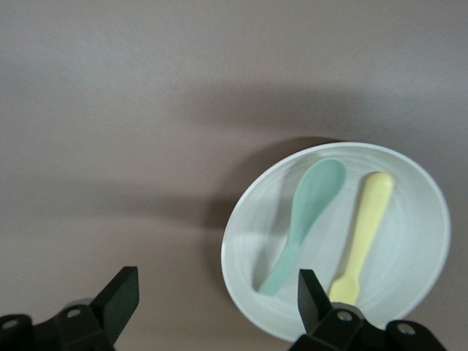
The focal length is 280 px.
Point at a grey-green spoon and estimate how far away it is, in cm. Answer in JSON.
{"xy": [320, 184], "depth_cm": 23.8}
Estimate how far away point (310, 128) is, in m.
0.238
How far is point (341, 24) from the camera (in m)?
0.216
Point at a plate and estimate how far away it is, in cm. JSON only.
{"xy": [408, 251], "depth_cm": 27.3}
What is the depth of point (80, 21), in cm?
20.5
